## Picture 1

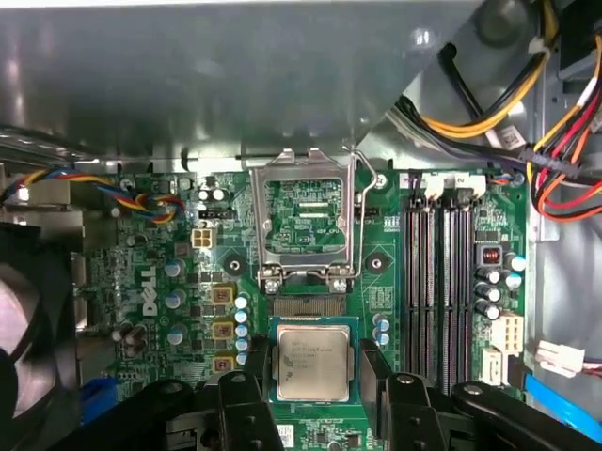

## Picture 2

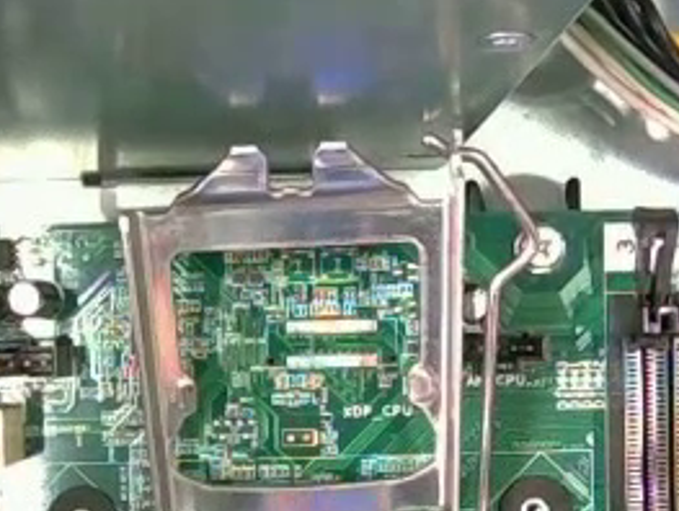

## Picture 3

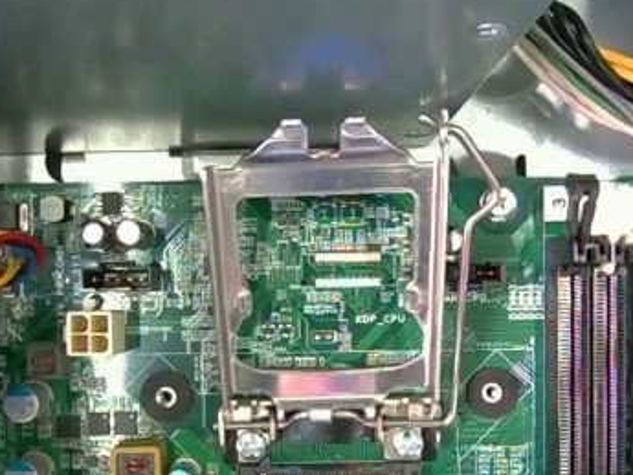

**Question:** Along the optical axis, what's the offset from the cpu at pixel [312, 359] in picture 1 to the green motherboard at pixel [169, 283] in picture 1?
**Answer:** It's 4.4cm farther away.

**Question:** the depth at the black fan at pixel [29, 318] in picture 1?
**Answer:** Looks like 13.5cm.

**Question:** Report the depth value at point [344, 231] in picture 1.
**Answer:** The camera is 18.6cm from point [344, 231] in picture 1.

